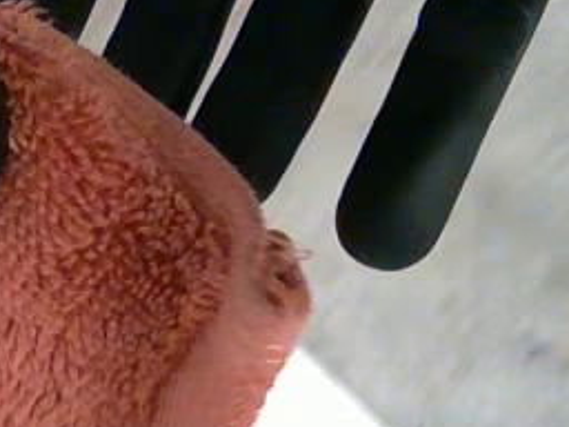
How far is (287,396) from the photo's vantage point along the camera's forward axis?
0.492 metres

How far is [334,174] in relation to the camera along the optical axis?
0.593m

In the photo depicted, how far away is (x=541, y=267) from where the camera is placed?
58.0 centimetres

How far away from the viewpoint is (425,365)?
1.950 feet

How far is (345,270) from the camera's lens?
1.961 ft
